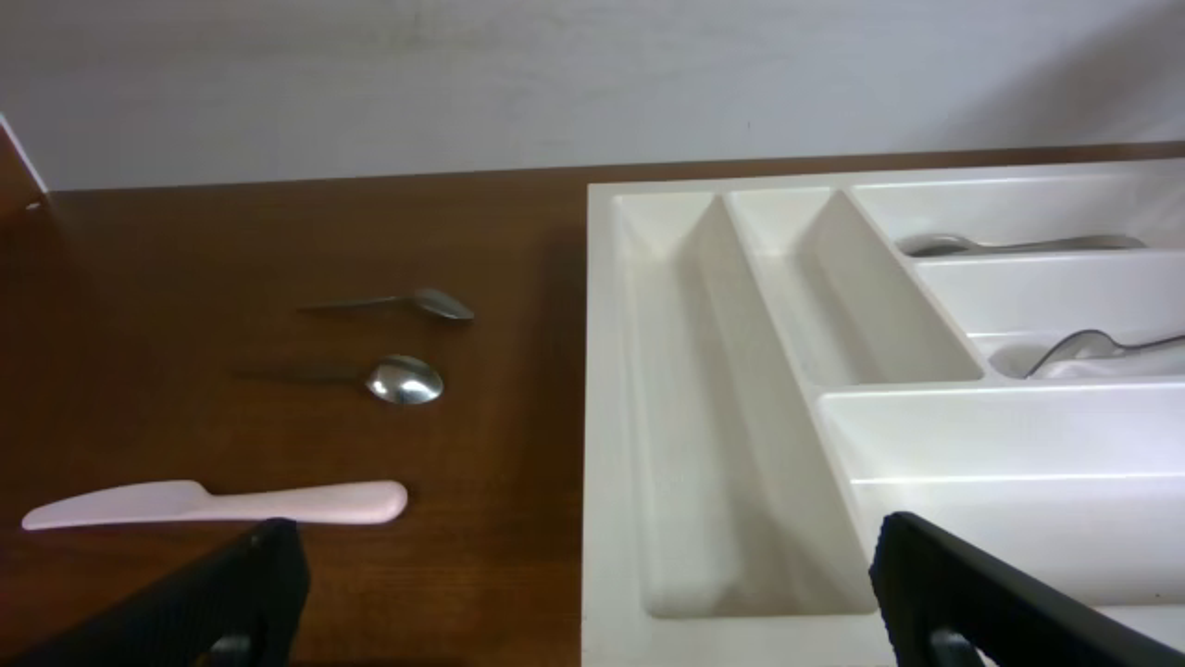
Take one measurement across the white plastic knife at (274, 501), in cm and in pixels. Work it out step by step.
True size ≈ 17.5 cm
Endpoints: (41, 506), (406, 499)
Apparent size = √((406 − 41)² + (506 − 499)²) = 365 px
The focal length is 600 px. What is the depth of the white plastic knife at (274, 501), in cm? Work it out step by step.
Depth = focal length × true size / apparent size = 600 × 17.5 / 365 = 28.8 cm
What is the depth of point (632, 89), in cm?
53.5
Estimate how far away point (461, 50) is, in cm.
51.7
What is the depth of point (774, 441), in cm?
26.7
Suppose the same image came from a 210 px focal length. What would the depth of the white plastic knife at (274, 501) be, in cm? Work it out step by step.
Depth = focal length × true size / apparent size = 210 × 17.5 / 365 = 10.1 cm
